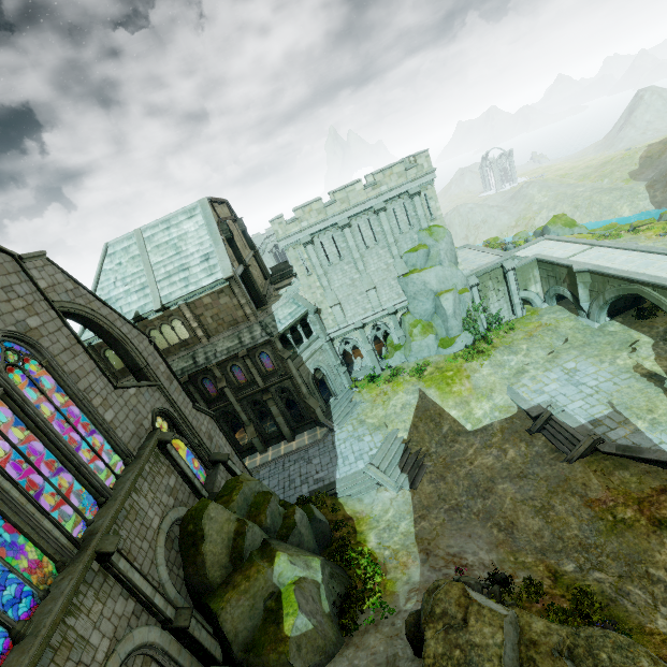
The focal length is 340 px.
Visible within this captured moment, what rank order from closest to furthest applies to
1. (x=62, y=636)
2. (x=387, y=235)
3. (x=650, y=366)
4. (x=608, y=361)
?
1. (x=62, y=636)
2. (x=650, y=366)
3. (x=608, y=361)
4. (x=387, y=235)

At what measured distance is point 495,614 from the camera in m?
9.40

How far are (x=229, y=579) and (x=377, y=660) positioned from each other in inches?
250

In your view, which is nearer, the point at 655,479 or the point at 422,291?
the point at 655,479

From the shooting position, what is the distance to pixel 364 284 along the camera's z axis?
29.9 metres

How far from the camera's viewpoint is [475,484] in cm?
2089

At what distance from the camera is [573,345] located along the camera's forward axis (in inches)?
1049

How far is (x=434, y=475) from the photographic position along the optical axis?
22.6m

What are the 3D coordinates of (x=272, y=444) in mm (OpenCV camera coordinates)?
(-5379, 9676, 30199)

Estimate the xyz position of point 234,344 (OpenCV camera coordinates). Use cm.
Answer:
(-785, 83, 2723)

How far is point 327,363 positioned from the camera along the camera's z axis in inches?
1235

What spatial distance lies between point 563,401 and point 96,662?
25.6 meters

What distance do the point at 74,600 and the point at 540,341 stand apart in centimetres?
3134

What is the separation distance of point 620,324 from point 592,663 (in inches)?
1003

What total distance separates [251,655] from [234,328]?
1995cm

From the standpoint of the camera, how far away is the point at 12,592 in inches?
568

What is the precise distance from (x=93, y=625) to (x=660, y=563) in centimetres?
2152

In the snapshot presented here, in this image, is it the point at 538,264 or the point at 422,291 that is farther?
the point at 538,264

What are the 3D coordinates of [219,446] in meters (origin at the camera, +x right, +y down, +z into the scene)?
(-7.54, 7.45, 22.78)

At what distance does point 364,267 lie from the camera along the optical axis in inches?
1174

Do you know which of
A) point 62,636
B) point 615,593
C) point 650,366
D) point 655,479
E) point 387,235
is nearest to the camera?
point 62,636

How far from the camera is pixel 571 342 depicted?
2701 centimetres

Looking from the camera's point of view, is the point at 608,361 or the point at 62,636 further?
the point at 608,361
